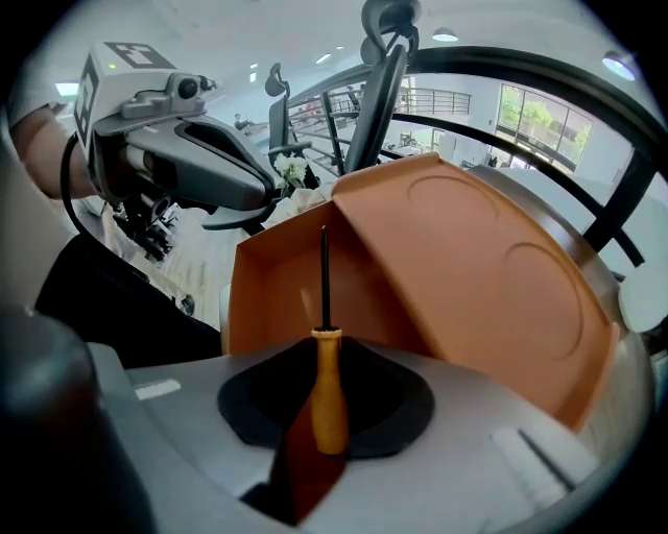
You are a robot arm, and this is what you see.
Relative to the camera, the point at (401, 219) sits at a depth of 11.6 centimeters.
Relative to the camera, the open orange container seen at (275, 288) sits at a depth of 17.4 centimeters.
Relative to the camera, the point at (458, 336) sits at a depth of 6.6 centimeters.
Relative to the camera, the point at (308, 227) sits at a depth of 17.2 centimeters.
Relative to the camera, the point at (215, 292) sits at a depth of 136.3 centimeters.
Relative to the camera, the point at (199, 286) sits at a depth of 144.5 centimeters.
